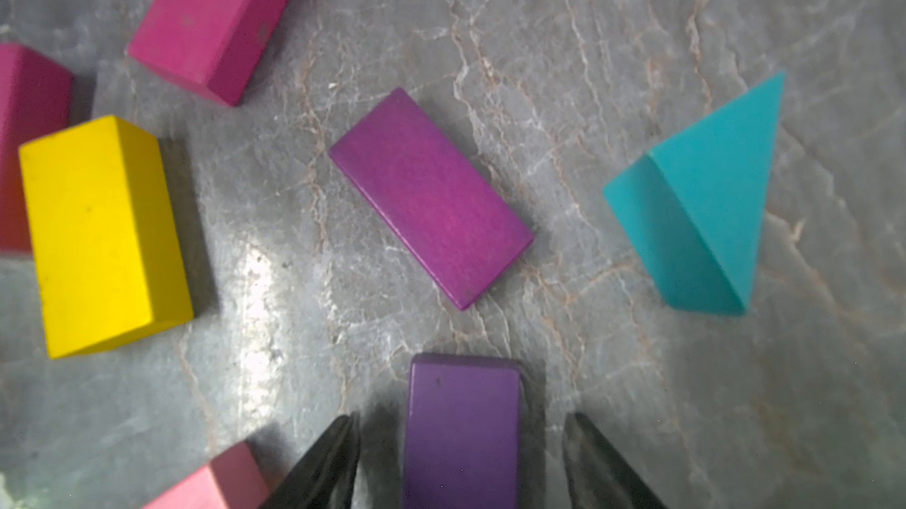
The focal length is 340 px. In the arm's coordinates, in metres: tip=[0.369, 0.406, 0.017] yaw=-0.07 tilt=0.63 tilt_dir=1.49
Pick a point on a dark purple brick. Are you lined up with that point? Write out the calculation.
Dark purple brick: at (462, 449)
Spot straight below the gripper: (462, 430)
Error right in the image ≈ 0.000 m
Error up in the image ≈ -0.001 m
Image right, in the arm's axes = (cos(yaw), sin(yaw)) = (cos(-0.07), sin(-0.07)) = (0.998, -0.070)
Image up, in the arm's axes = (-sin(yaw), cos(yaw)) = (0.070, 0.998)
Move = error right · image right + error up · image up = 0.000 · (0.998, -0.070) + (-0.001) · (0.070, 0.998) = (0.000, -0.001) m
Goal = tip + move = (0.369, 0.406) + (0.000, -0.001) = (0.369, 0.405) m
Distance to move = √(0.000² + (-0.001)²) = 0.001 m
Lined up (within 0.02 m)? 0.001 < 0.02, so yes
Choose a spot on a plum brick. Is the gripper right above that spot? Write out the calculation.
Plum brick: at (431, 196)
Spot straight below the gripper: (462, 430)
Error right in the image ≈ -0.010 m
Error up in the image ≈ 0.061 m
Image right, in the arm's axes = (cos(yaw), sin(yaw)) = (cos(-0.07), sin(-0.07)) = (0.998, -0.070)
Image up, in the arm's axes = (-sin(yaw), cos(yaw)) = (0.070, 0.998)
Move = error right · image right + error up · image up = -0.010 · (0.998, -0.070) + 0.061 · (0.070, 0.998) = (-0.006, 0.062) m
Goal = tip + move = (0.369, 0.406) + (-0.006, 0.062) = (0.363, 0.468) m
Distance to move = √((-0.006)² + 0.062²) = 0.062 m
Lined up (within 0.02 m)? 0.062 ≥ 0.02, so no
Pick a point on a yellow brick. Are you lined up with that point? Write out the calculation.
Yellow brick: at (104, 236)
Spot straight below the gripper: (462, 430)
Error right in the image ≈ -0.102 m
Error up in the image ≈ 0.050 m
Image right, in the arm's axes = (cos(yaw), sin(yaw)) = (cos(-0.07), sin(-0.07)) = (0.998, -0.070)
Image up, in the arm's axes = (-sin(yaw), cos(yaw)) = (0.070, 0.998)
Move = error right · image right + error up · image up = -0.102 · (0.998, -0.070) + 0.050 · (0.070, 0.998) = (-0.098, 0.057) m
Goal = tip + move = (0.369, 0.406) + (-0.098, 0.057) = (0.271, 0.463) m
Distance to move = √((-0.098)² + 0.057²) = 0.113 m
Lined up (within 0.02 m)? 0.113 ≥ 0.02, so no
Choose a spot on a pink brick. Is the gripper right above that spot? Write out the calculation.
Pink brick: at (200, 500)
Spot straight below the gripper: (462, 430)
Error right in the image ≈ -0.066 m
Error up in the image ≈ -0.014 m
Image right, in the arm's axes = (cos(yaw), sin(yaw)) = (cos(-0.07), sin(-0.07)) = (0.998, -0.070)
Image up, in the arm's axes = (-sin(yaw), cos(yaw)) = (0.070, 0.998)
Move = error right · image right + error up · image up = -0.066 · (0.998, -0.070) + (-0.014) · (0.070, 0.998) = (-0.067, -0.009) m
Goal = tip + move = (0.369, 0.406) + (-0.067, -0.009) = (0.302, 0.397) m
Distance to move = √((-0.067)² + (-0.009)²) = 0.068 m
Lined up (within 0.02 m)? 0.068 ≥ 0.02, so no
